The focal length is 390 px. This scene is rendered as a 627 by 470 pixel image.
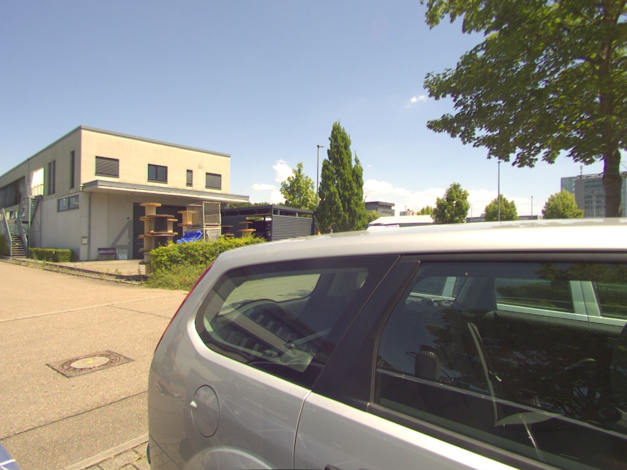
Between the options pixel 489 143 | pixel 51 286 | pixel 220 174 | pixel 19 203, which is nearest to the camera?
pixel 489 143

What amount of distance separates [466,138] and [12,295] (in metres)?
13.5

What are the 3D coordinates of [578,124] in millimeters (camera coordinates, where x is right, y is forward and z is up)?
(5537, 8636, 2254)

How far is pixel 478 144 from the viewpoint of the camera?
10738 mm

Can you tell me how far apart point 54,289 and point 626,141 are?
15.4 meters

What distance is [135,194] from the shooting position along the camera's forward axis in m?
26.8

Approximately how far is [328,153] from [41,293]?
67.4 feet

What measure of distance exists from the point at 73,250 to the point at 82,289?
55.0 feet

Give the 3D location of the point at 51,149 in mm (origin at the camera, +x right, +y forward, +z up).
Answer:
(-21586, 30740, 6908)

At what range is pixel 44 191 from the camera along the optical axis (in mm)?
36738

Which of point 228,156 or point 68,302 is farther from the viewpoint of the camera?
point 228,156

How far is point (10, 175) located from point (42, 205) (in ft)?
52.8

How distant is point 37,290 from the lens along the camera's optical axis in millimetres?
11779

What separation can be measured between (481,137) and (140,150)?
84.0ft

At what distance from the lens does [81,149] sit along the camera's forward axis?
25.7 metres

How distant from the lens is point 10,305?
8745mm

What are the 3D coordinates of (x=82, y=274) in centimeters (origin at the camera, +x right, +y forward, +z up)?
(-1106, 1792, -183)

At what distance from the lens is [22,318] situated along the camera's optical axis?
7.47 m

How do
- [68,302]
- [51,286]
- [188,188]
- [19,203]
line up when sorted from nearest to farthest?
[68,302] → [51,286] → [188,188] → [19,203]

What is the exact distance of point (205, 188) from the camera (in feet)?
109

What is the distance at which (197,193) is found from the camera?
29043 mm

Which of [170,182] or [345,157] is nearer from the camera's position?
[345,157]

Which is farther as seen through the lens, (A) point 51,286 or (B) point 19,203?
(B) point 19,203
